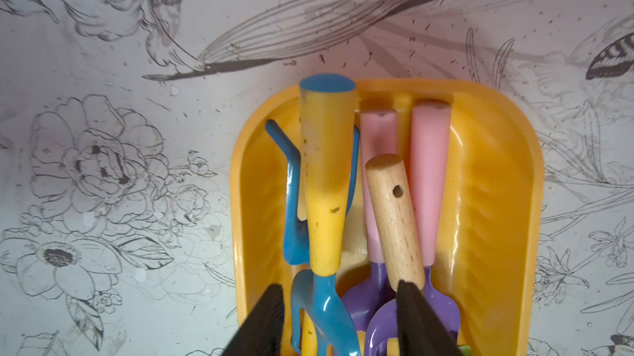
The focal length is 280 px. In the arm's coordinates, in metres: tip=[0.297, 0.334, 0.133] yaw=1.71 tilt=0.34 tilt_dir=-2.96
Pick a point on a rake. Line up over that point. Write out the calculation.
Rake: pixel (326, 181)
Where the gripper would land: (345, 233)
Error right in the image ≈ -0.009 m
Error up in the image ≈ 0.028 m
Image right, in the arm's axes = (cos(yaw), sin(yaw)) = (cos(1.71), sin(1.71)) = (-0.139, 0.990)
Image up, in the arm's axes = (-sin(yaw), cos(yaw)) = (-0.990, -0.139)
Move = error right × image right + error up × image up = -0.009 × (-0.139, 0.990) + 0.028 × (-0.990, -0.139) = (-0.026, -0.013) m
New position = tip + move = (0.297, 0.334) + (-0.026, -0.013) = (0.271, 0.321) m
Length of the move = √((-0.026)² + (-0.013)²) = 0.029 m
Lined up to begin with (within 0.02 m)? 0.029 ≥ 0.02, so no
